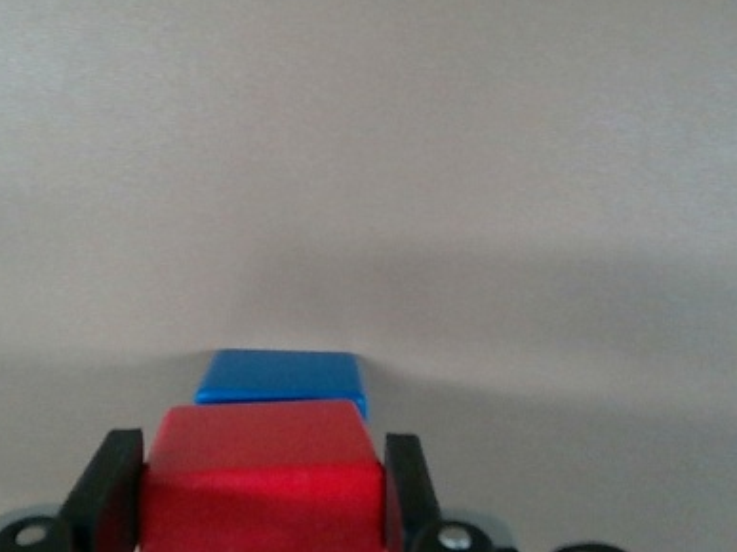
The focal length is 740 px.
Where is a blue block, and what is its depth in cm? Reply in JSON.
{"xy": [280, 379], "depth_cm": 22.1}
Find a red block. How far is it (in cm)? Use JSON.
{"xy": [267, 539], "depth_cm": 14.7}
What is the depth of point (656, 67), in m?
0.248
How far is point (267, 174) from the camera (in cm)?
24.8
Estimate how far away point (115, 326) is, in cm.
24.9
